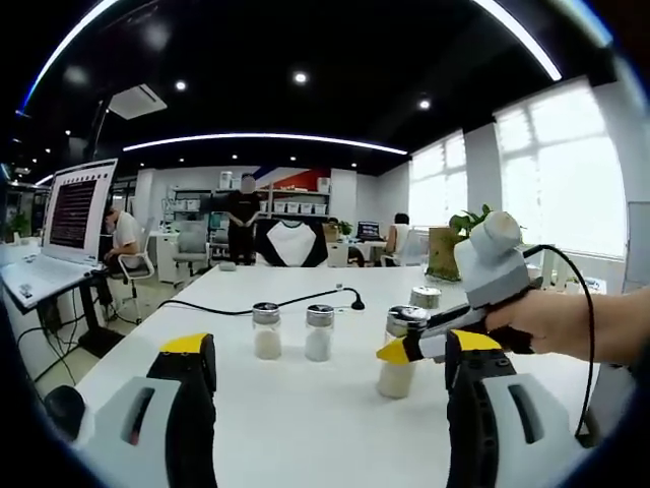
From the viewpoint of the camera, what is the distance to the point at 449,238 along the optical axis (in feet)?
2.859

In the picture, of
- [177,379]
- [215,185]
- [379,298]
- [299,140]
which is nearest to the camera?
[177,379]

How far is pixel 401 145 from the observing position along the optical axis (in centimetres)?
401.3

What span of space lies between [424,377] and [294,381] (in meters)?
0.192

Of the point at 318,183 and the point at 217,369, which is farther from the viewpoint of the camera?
the point at 318,183

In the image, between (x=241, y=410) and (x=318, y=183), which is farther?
(x=318, y=183)

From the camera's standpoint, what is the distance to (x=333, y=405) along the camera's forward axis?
0.678 feet

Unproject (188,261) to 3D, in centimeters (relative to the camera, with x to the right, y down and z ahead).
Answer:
(-196.3, 27.2, 241.9)

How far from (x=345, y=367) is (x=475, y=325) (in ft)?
0.729

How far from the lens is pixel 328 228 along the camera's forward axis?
121.62 inches

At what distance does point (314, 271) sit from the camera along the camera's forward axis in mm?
1010

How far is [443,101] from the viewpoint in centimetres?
223.0

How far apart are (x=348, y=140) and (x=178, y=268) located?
3.470 metres

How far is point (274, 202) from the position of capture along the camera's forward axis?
4.800 m

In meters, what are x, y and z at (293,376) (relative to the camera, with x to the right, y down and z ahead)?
(-0.057, 0.194, 0.260)

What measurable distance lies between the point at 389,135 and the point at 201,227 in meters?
3.652

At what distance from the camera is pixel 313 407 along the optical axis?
0.201 m

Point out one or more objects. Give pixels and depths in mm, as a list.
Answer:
- white table (305,406): 202 mm
- seasoning bottle (396,379): 213 mm
